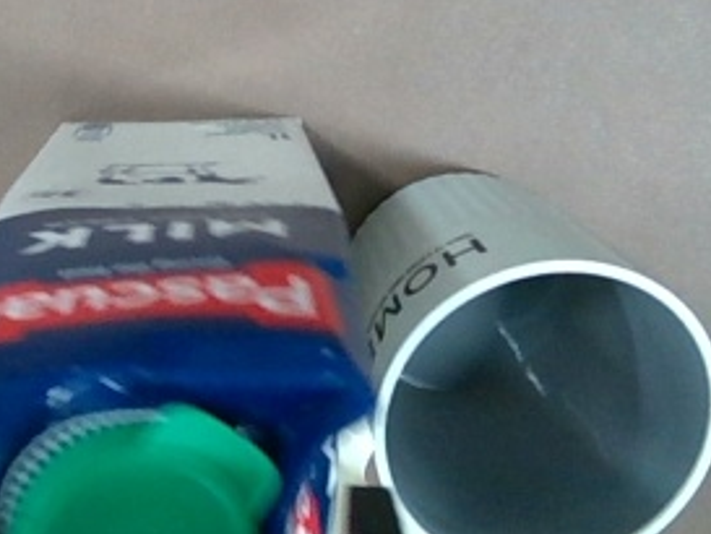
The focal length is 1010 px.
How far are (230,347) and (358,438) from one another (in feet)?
0.070

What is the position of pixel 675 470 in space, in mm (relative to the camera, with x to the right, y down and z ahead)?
(74, 47, 248)

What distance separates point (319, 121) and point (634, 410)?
12.0 centimetres

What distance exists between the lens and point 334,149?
0.309m

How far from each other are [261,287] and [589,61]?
0.639 feet

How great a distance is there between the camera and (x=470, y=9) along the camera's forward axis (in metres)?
0.301

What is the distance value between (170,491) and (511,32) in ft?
0.715

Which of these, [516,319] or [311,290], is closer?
[311,290]

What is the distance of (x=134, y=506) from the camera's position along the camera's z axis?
0.403 ft

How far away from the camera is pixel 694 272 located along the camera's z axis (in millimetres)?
339

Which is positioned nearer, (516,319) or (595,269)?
(595,269)

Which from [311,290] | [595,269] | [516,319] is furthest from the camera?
[516,319]

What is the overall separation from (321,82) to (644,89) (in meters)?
0.099

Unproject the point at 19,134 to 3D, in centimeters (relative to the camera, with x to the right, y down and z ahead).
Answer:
(-10.1, -4.0, 29.4)

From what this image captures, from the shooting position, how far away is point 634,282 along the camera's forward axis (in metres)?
0.227

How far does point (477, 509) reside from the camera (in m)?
0.270

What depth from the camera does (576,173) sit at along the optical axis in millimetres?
322

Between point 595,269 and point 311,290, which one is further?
point 595,269

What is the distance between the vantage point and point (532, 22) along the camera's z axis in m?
0.305

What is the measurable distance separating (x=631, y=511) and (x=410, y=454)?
0.057 m

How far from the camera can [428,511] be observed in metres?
0.255

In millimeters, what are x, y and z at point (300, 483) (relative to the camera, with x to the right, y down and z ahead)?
(-7, 28, 132)

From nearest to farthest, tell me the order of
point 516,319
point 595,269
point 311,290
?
1. point 311,290
2. point 595,269
3. point 516,319
